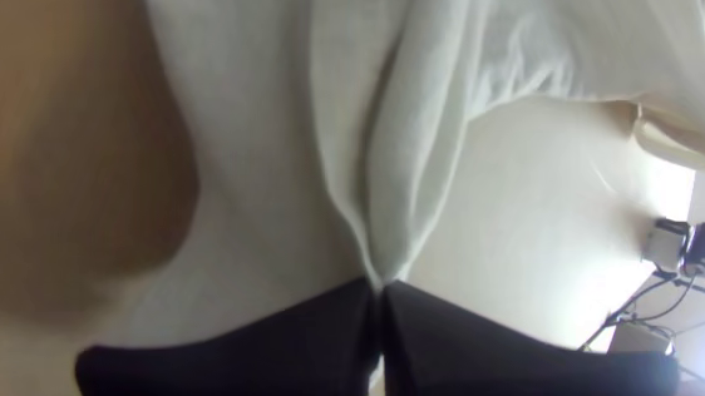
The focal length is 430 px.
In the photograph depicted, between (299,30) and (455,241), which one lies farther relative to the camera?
(455,241)

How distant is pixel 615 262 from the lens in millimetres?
475

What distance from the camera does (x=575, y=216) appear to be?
364 millimetres

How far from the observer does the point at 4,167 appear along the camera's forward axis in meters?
0.122

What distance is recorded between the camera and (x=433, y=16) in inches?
7.27

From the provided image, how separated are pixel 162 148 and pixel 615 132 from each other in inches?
16.26

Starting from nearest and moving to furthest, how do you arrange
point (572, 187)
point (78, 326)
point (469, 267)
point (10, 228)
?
point (10, 228) < point (78, 326) < point (469, 267) < point (572, 187)

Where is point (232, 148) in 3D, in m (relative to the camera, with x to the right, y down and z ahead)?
(-0.048, -0.020, 0.169)

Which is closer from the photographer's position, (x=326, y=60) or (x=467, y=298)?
(x=326, y=60)

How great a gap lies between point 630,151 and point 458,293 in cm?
30.2

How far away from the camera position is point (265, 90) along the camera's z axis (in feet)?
0.558

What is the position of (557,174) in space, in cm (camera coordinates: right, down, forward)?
(16.7, -1.8, 32.6)

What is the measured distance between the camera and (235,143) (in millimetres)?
169

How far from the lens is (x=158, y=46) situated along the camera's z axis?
0.477 ft

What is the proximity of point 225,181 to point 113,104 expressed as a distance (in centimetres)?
5.5

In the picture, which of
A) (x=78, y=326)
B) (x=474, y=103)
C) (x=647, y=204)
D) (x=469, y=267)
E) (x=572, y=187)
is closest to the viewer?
(x=78, y=326)

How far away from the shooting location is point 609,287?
0.486 m

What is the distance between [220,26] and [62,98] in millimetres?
68

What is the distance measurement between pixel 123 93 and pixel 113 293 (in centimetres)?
8.2

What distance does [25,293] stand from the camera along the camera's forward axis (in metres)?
0.136

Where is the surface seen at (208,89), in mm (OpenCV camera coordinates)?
(-57, -42, 159)

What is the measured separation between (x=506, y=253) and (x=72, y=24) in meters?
0.303

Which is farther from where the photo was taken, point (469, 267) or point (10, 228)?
point (469, 267)
